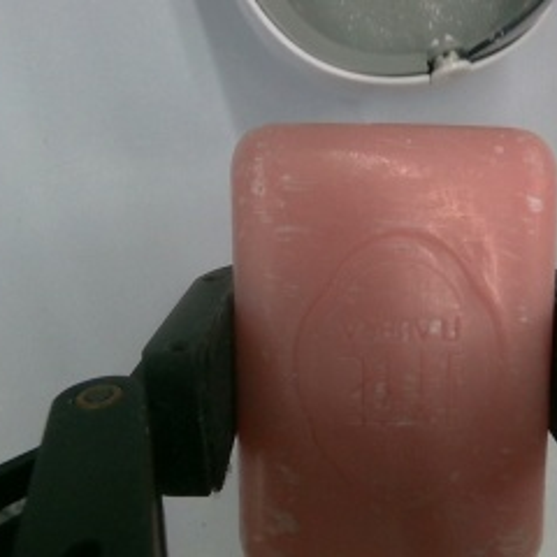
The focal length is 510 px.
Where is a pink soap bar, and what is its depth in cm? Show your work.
Pixel: (395, 216)
Endpoints: (237, 341), (548, 341)
Size in pixels = 548 - 237 = 311 px
Real size ≈ 5.0 cm
Distance from the camera = focal length × real size / size in pixels = 510 × 5.0 / 311 = 8.2 cm
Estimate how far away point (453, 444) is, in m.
0.080
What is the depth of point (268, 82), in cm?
16.4
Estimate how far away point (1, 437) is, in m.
0.169
